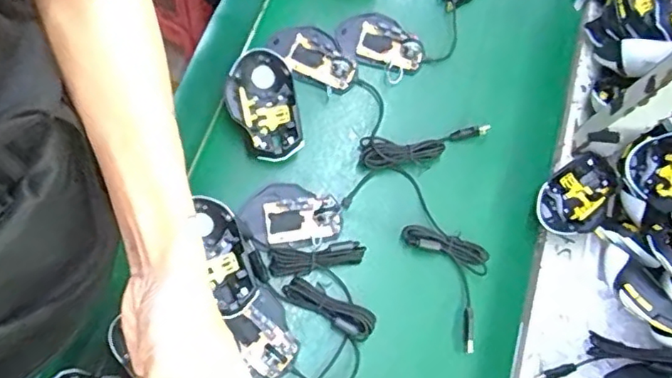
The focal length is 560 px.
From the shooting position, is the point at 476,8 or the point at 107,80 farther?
the point at 476,8

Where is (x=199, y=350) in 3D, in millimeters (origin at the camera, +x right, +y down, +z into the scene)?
(-81, 96, 339)

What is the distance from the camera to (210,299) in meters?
0.355

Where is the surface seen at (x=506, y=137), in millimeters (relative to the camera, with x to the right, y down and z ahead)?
(205, -62, 667)

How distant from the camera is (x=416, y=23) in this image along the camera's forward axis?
720 mm

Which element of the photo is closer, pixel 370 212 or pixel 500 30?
pixel 370 212

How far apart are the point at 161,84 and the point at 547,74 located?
0.518 meters

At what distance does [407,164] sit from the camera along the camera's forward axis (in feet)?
2.116

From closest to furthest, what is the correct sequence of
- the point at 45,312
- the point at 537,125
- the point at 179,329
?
the point at 179,329 < the point at 45,312 < the point at 537,125

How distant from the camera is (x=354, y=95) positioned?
0.676m

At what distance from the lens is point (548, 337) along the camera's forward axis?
607 mm

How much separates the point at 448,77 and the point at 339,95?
14.0cm

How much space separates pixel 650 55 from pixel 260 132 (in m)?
0.454

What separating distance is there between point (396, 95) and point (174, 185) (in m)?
0.375

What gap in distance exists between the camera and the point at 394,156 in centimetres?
64.5

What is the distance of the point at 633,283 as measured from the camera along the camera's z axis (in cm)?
58.0

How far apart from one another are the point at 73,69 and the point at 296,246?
303mm

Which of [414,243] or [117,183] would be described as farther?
[414,243]

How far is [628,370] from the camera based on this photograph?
1.885ft

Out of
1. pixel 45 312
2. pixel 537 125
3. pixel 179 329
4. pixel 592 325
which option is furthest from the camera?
pixel 537 125

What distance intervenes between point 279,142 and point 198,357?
0.326 m

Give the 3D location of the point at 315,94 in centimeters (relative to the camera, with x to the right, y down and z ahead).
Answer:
(-2.5, -11.3, 67.8)

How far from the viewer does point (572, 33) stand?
0.751m
